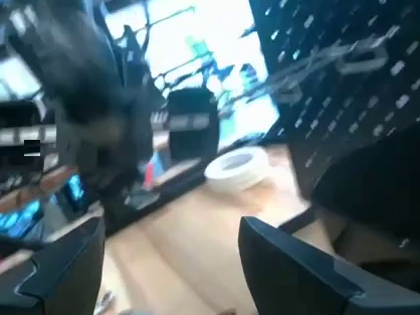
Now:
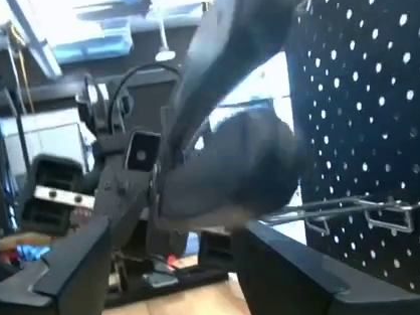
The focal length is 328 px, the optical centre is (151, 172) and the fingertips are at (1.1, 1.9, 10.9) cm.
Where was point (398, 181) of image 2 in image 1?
[366, 20]
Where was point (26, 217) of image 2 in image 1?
[0, 165]
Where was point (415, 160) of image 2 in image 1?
out of view
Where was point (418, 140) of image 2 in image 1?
out of view
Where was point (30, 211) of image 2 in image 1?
[1, 158]
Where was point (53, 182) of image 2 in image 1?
[13, 124]
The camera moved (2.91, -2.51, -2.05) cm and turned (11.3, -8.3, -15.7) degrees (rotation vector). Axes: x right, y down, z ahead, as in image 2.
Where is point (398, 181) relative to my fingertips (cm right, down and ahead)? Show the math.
In image 1: (366, 20)
Lens distortion: small
Corrected for the turn = (366, 20) rotated by (-11.3, 8.3, 15.7) degrees = (454, 152)
Disparity in x = 454 − 398 = 56 px
Pixels from centre = 454 − 151 = 303 px
Depth = (focal length × move right − pixels from centre × move ahead) ÷ disparity = (328 × 2.91 − 303 × (-2.05)) ÷ 56 = (954.48 − (-621.15)) ÷ 56 = 1575.63 ÷ 56 = 28.1 cm
Right of the camera ≈ 21.5 cm
Down from the camera ≈ 0.8 cm
Offset = (right, down, depth) − fingertips = (21.5, 0.8, 28.1) − (1.1, 1.9, 10.9) = (20.4, -1.1, 17.2) cm
Between the fingers? no
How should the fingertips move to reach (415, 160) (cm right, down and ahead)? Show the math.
In image 1: out of view, so can't triangulate
Depth by eye ≈ 26.4 cm
Right of the camera ≈ 21.6 cm
Down from the camera ≈ -1.0 cm
Offset = (right, down, depth) − fingertips = (21.6, -1.0, 26.4) − (1.1, 1.9, 10.9) = (20.5, -2.9, 15.5) cm
Between the fingers? no
